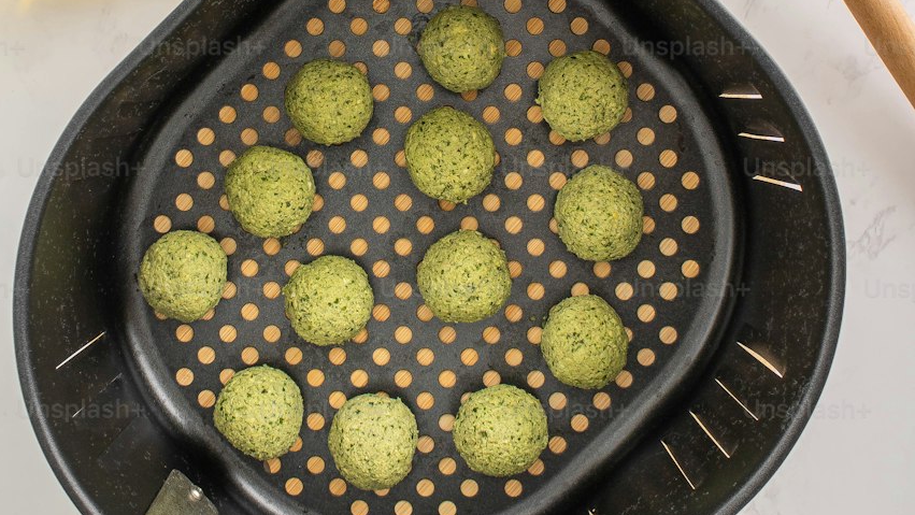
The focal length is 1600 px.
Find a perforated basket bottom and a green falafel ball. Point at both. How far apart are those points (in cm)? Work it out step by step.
Perforated basket bottom: at (411, 224), depth ~ 55.9 cm
Green falafel ball: at (449, 155), depth ~ 53.9 cm
Offset across the image ~ 2.8 cm
Depth offset = 55.9 - 53.9 = 2.0 cm
Straight-line distance = sqrt(offset across the image**2 + depth offset**2) = sqrt(2.8**2 + 2.0**2) = 3.4 cm
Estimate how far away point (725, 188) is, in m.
0.56
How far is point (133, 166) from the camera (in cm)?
55.7
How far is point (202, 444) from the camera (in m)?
0.56
